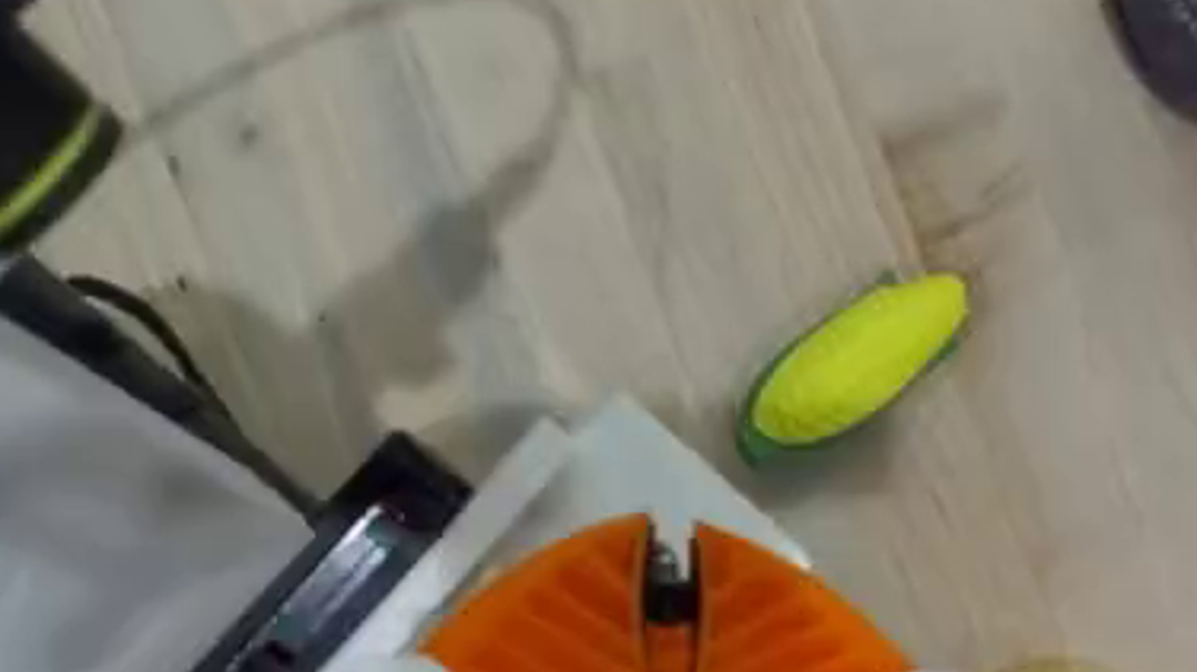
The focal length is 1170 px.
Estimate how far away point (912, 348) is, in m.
0.371
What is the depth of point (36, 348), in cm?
14.7
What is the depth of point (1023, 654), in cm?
40.9
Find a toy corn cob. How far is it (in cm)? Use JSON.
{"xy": [835, 377], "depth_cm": 36.7}
